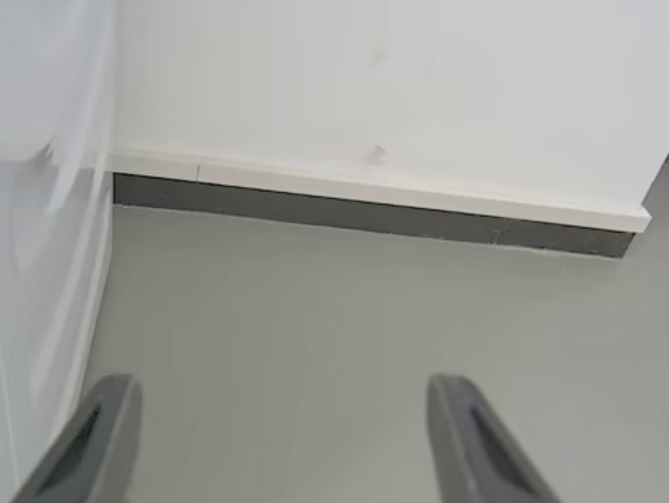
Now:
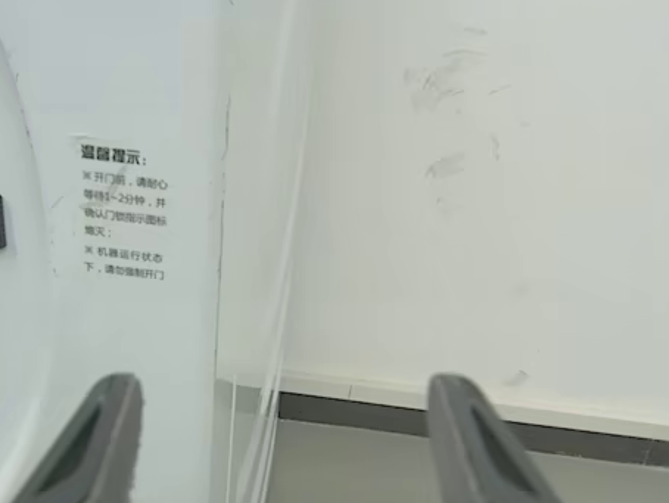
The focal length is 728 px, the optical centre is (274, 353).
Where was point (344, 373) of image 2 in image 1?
[188, 151]
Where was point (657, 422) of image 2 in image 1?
[510, 200]
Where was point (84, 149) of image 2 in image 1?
out of view
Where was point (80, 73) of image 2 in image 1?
out of view
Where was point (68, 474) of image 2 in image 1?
on the gripper
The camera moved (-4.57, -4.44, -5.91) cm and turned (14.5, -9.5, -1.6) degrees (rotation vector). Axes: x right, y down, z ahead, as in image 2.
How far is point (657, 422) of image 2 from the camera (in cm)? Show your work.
Match in image 1: (510, 200)
Lens distortion: small
Corrected for the turn = (510, 200) rotated by (-14.5, 9.5, 1.6) degrees = (648, 391)
Disparity in y = 391 − 422 = -31 px
Pixels from centre = 391 − 353 = 38 px
Depth = (focal length × move down − pixels from centre × move ahead) ÷ disparity = (728 × (-4.44) − 38 × (-5.91)) ÷ (-31) = (-3232.32 − (-224.58)) ÷ (-31) = -3007.74 ÷ (-31) = 97.0 cm
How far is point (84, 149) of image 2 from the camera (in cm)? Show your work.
Match in image 1: out of view, so can't triangulate
Depth by eye ≈ 24.6 cm
